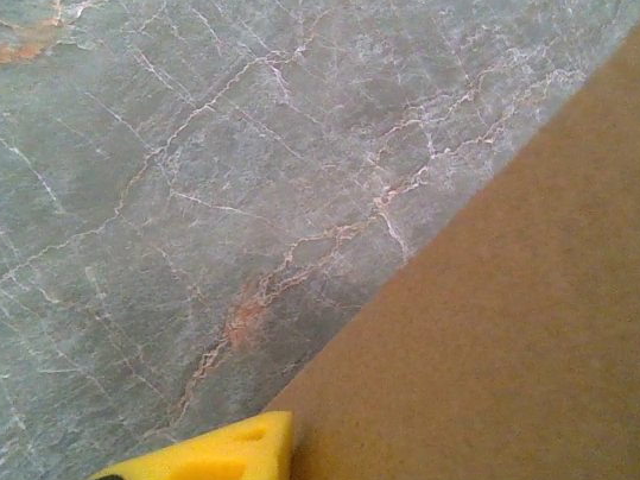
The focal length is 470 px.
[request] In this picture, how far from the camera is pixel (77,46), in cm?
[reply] 13.9 cm.
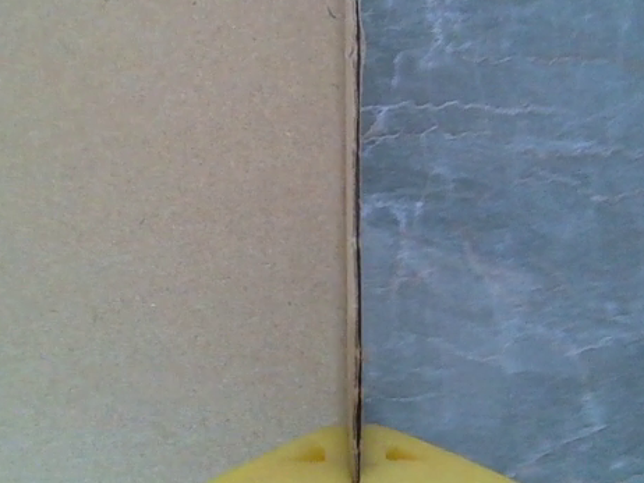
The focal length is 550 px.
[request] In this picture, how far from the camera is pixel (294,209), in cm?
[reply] 15.1 cm.
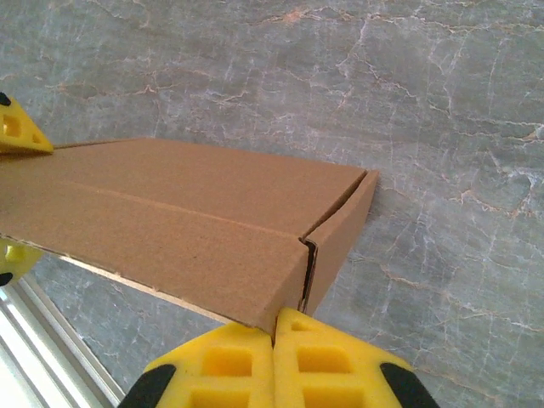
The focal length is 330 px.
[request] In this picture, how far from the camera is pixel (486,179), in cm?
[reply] 21.3 cm.
